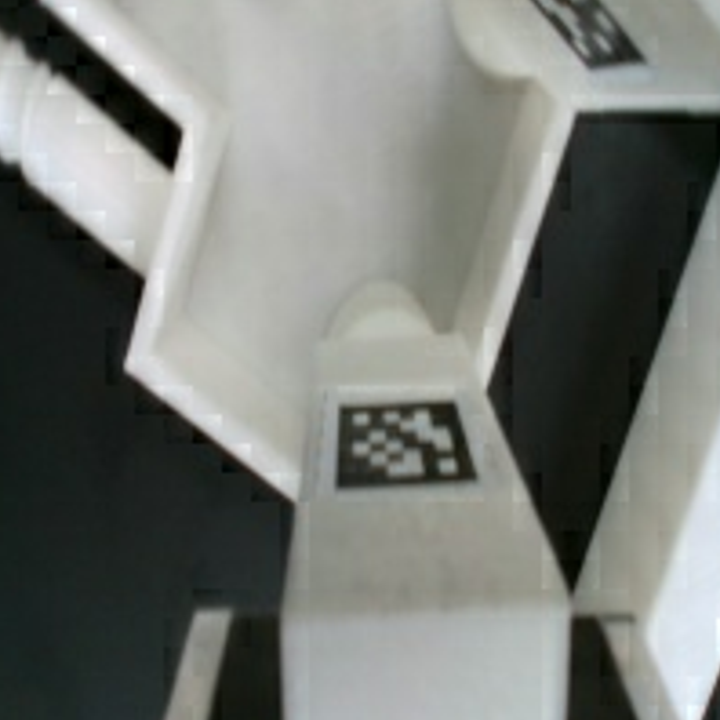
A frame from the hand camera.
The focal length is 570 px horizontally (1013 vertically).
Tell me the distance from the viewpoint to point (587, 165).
Roughly 14.8 centimeters.
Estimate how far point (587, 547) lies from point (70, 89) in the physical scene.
Best guess: 14.8 centimeters.
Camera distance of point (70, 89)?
Around 13.0 centimeters.
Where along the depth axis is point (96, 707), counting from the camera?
It's 16.4 centimeters away.
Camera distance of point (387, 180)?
It's roughly 14.6 centimeters from the lens.
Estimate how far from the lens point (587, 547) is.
It's about 16.2 centimeters away.
